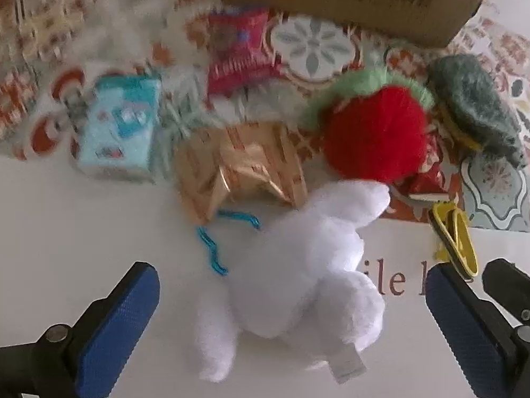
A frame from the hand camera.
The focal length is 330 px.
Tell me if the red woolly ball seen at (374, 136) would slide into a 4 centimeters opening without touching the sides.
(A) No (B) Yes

(A) No

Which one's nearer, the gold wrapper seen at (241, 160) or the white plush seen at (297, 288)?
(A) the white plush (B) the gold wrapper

(A) the white plush

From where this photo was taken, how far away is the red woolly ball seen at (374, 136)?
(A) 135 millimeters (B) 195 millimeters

(B) 195 millimeters

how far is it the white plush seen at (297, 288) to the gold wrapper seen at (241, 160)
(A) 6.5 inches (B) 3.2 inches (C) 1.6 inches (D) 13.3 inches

(B) 3.2 inches

